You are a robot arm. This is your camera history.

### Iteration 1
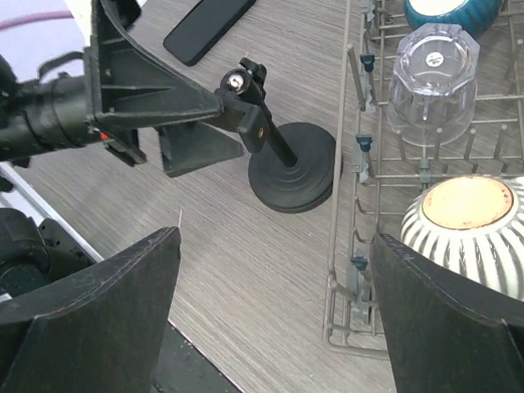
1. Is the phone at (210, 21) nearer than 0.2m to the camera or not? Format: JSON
{"result": false}
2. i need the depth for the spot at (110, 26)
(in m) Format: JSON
{"result_m": 0.286}
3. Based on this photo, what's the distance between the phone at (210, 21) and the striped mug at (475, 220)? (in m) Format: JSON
{"result_m": 0.480}

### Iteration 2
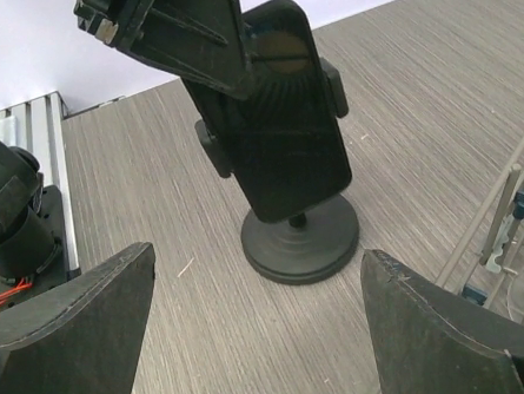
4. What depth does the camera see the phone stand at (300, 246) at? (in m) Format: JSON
{"result_m": 0.416}
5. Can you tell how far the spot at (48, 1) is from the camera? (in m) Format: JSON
{"result_m": 0.608}
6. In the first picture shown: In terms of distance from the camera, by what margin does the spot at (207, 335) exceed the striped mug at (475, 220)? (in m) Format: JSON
{"result_m": 0.184}
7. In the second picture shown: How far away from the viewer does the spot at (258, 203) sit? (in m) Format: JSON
{"result_m": 0.326}
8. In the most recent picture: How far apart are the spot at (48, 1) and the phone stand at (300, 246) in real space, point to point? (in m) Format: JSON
{"result_m": 0.478}
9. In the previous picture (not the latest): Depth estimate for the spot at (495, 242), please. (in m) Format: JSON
{"result_m": 0.241}
